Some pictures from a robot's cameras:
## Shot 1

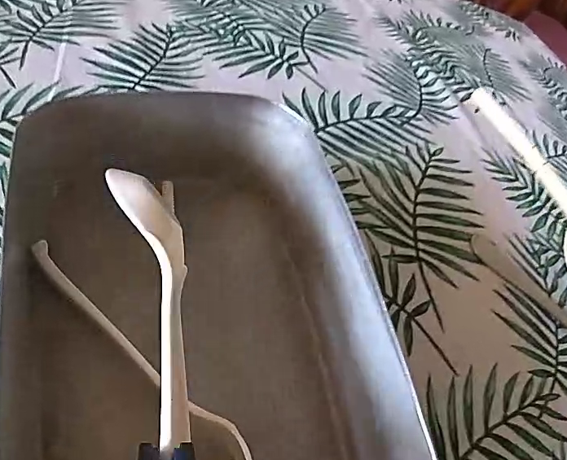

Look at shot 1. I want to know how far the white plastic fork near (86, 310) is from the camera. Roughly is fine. around 7 inches
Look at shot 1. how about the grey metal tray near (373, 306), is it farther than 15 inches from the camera no
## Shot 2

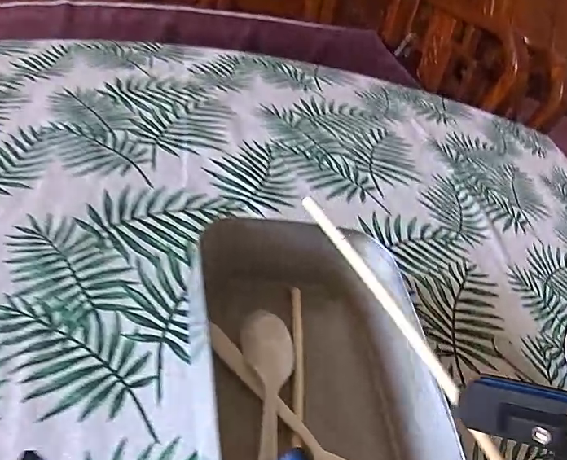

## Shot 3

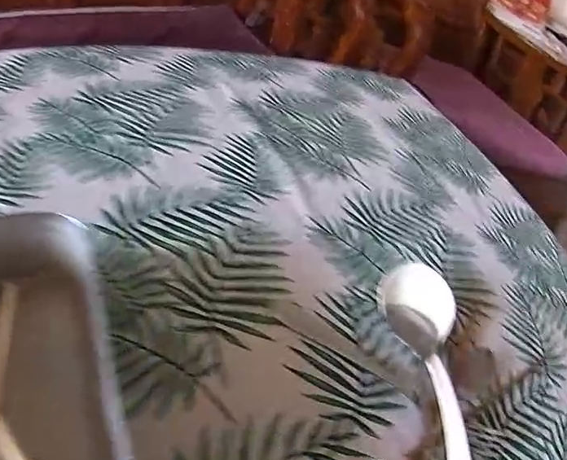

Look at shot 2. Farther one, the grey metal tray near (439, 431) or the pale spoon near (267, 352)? the pale spoon
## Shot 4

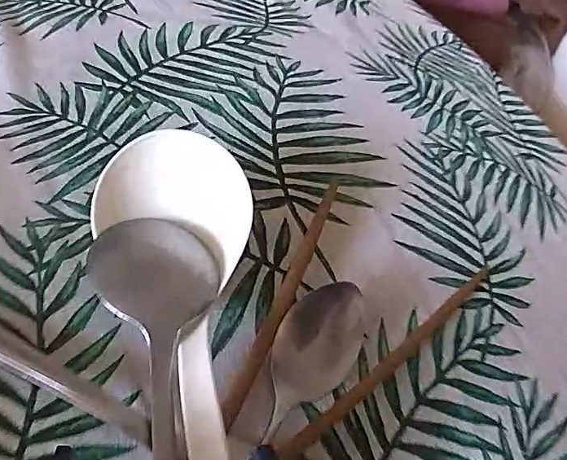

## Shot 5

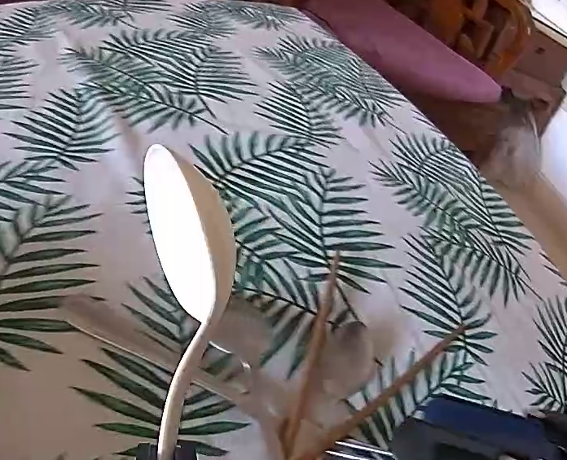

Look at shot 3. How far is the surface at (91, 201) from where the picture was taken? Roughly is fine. around 14 inches
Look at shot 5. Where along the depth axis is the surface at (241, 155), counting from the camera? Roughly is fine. around 15 inches
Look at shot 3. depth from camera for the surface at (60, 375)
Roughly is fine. around 9 inches
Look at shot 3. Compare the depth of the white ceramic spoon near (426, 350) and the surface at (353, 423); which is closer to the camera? the surface at (353, 423)
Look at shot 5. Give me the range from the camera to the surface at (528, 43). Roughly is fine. around 44 inches
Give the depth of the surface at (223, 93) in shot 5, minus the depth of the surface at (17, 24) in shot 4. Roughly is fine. 7 inches
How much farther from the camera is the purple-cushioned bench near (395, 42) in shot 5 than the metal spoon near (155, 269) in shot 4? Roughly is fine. 35 inches
